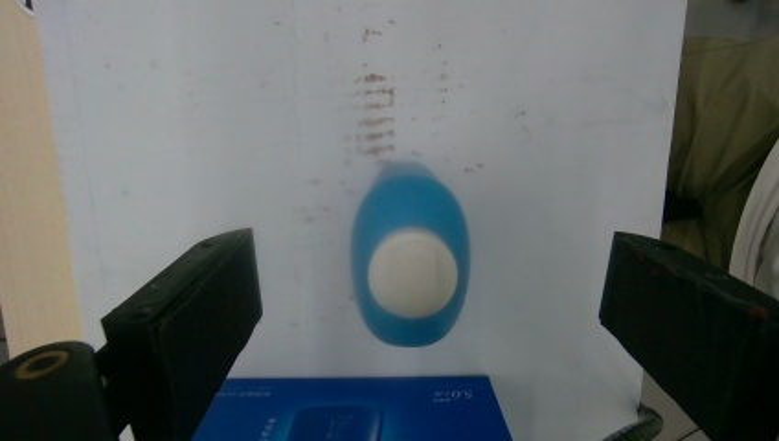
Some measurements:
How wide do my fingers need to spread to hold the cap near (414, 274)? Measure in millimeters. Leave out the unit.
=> 32
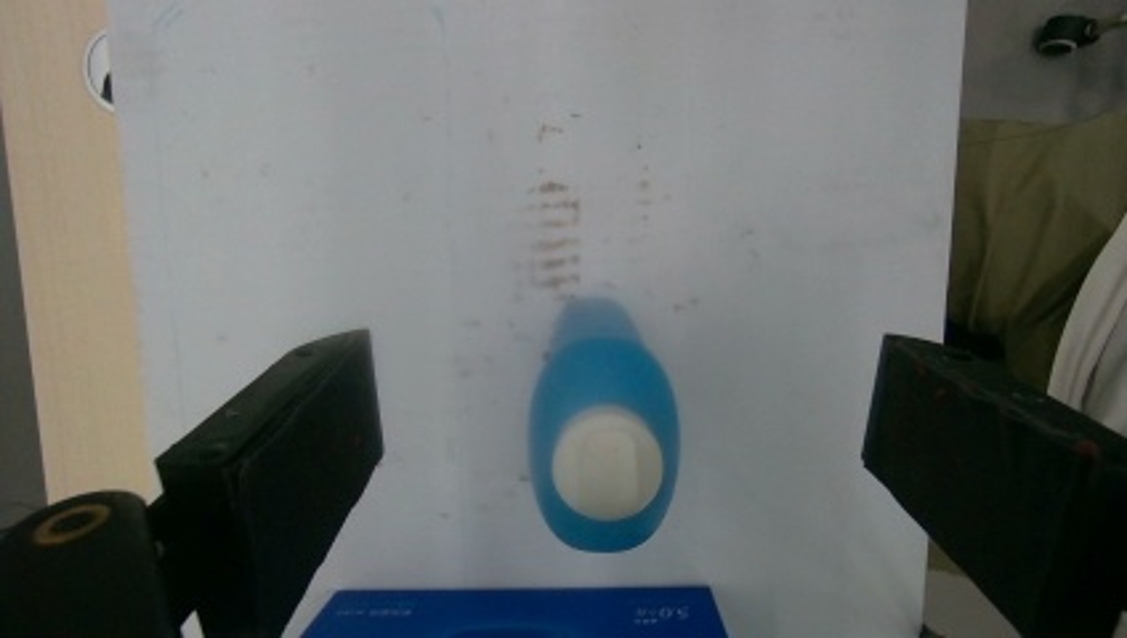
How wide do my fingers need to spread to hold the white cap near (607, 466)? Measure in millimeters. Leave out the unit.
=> 32
